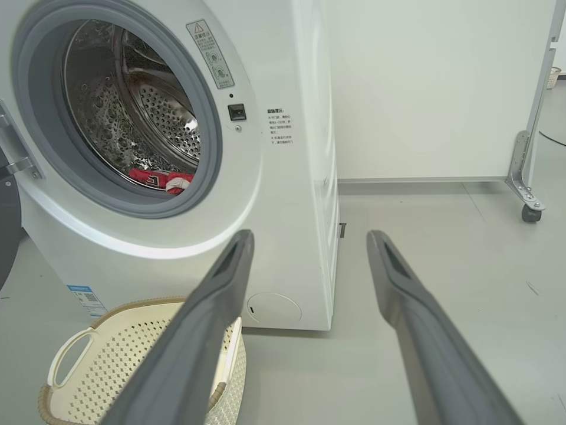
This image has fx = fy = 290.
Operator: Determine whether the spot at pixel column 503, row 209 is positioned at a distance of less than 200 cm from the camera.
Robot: Yes
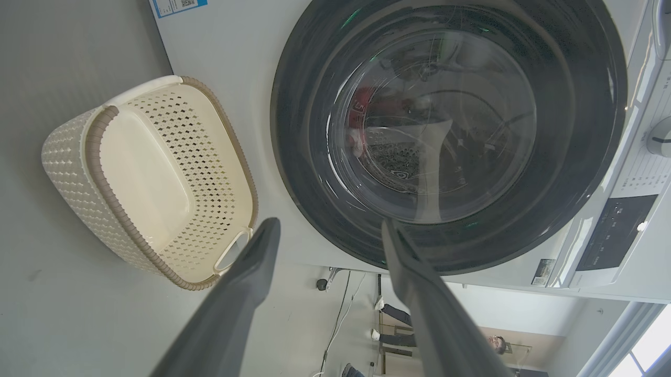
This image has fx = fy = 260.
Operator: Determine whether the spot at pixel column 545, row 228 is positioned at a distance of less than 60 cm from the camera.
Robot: Yes
